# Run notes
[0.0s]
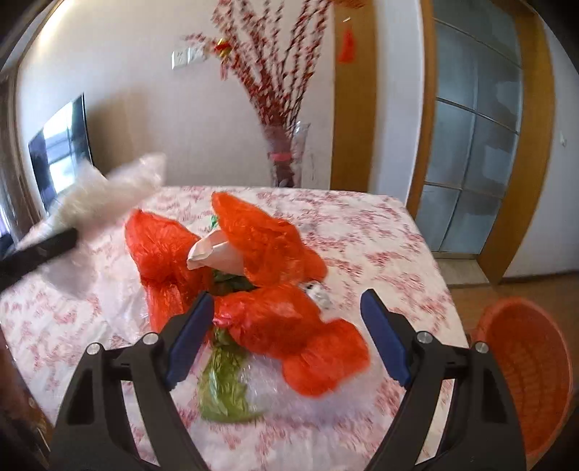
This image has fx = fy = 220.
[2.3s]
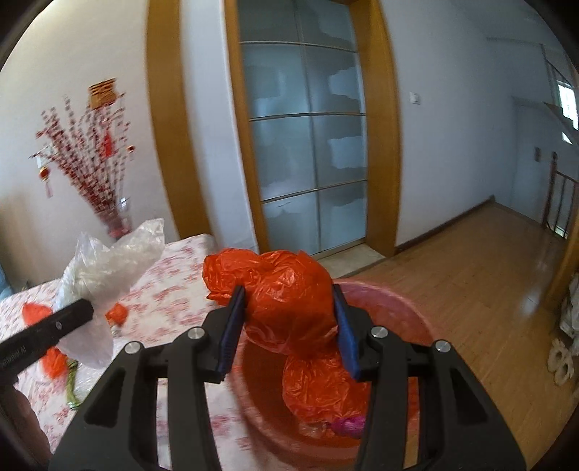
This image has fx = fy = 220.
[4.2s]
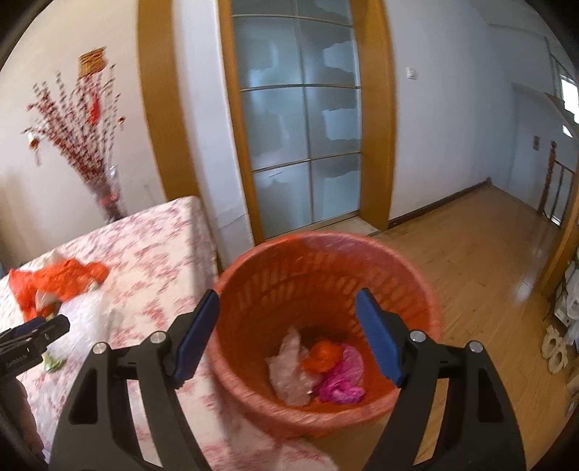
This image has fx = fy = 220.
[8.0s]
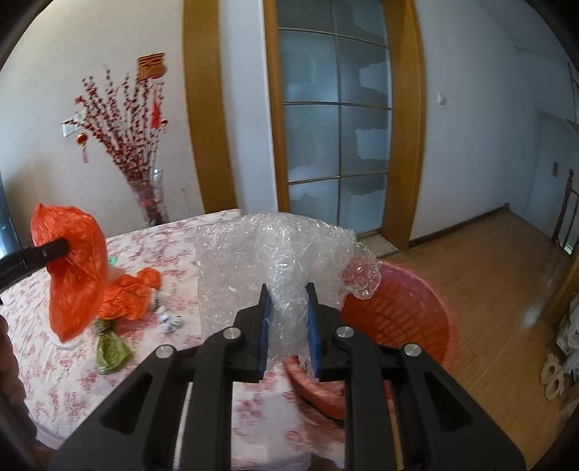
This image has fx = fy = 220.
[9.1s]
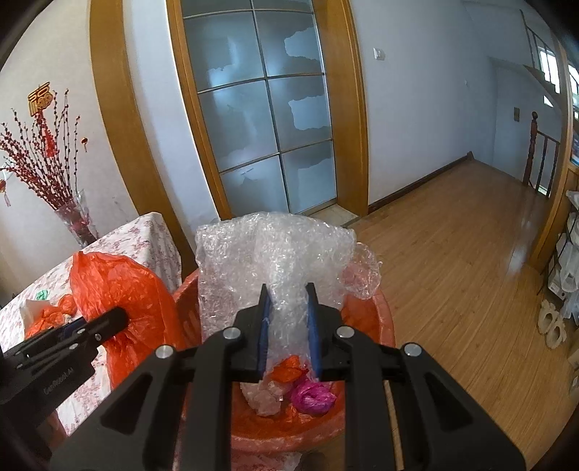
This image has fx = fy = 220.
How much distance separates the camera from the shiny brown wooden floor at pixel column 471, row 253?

1142 millimetres

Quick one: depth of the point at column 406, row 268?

1177 millimetres

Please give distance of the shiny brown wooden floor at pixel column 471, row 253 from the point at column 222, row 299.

1648 millimetres

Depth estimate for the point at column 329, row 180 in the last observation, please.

1724 millimetres

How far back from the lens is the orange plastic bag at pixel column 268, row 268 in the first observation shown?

206 millimetres

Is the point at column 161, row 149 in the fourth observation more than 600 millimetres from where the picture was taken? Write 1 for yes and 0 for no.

1

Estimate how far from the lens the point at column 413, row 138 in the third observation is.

1342 millimetres

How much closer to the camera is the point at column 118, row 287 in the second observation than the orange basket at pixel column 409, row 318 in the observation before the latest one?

229 millimetres

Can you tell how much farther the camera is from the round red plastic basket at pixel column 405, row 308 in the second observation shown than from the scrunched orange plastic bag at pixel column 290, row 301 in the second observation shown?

193 millimetres

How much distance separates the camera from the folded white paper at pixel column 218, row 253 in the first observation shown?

189 millimetres

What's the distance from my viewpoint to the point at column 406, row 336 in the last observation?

853 millimetres

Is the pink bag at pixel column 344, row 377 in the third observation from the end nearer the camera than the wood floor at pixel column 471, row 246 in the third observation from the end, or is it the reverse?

the pink bag

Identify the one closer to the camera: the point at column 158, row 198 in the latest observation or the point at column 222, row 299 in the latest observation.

the point at column 222, row 299 in the latest observation

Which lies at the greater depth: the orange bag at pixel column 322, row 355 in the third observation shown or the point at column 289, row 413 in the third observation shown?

the orange bag at pixel column 322, row 355 in the third observation shown

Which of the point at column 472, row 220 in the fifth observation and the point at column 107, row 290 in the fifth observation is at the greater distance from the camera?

the point at column 472, row 220 in the fifth observation

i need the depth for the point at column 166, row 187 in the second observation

840 millimetres

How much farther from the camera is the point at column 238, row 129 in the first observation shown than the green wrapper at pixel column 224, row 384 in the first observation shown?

682 millimetres

